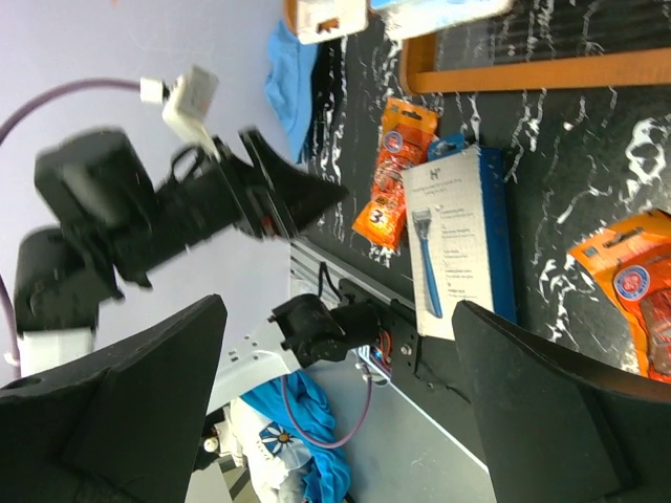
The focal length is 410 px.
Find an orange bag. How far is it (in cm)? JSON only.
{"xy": [409, 125], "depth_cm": 47.4}
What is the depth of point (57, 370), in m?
0.086
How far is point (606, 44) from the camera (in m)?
0.297
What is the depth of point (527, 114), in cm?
35.9
